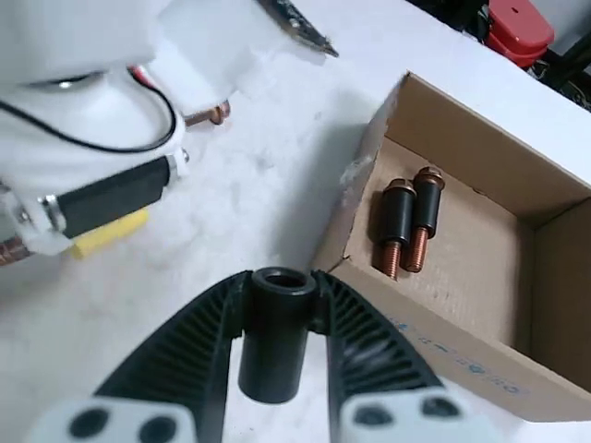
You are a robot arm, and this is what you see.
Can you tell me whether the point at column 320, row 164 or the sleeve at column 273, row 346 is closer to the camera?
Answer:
Going with the sleeve at column 273, row 346.
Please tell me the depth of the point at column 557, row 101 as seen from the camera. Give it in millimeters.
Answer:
It's roughly 419 mm from the lens.
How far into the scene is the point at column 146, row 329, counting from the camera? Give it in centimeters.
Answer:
Somewhere near 19 cm.
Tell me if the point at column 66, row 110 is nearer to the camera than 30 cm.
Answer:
Yes.
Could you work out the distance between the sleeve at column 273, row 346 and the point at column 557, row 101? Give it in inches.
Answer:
That's roughly 17 in.
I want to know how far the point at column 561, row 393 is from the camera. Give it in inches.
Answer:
Its depth is about 8 in.
